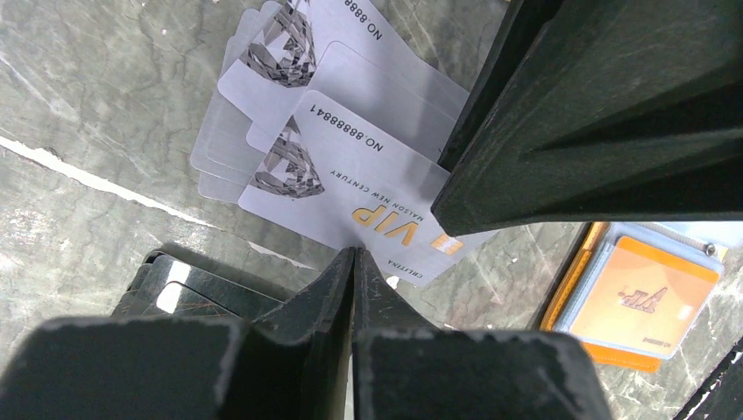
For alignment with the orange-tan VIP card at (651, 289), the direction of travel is right.
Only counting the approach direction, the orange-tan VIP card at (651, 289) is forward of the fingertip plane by 1.2 cm.
